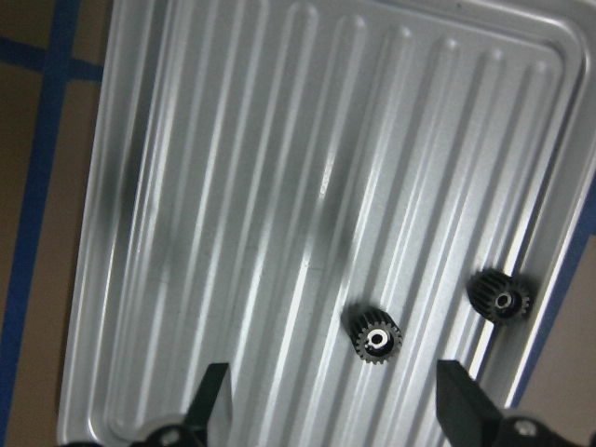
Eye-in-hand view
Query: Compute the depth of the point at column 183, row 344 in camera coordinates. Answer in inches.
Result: 8 in
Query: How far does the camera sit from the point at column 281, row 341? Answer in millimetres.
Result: 202 mm
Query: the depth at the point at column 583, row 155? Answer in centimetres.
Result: 18 cm
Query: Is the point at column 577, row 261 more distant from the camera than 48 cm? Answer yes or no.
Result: no
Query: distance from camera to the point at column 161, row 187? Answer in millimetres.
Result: 188 mm
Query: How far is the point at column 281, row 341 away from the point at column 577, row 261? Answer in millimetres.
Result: 139 mm
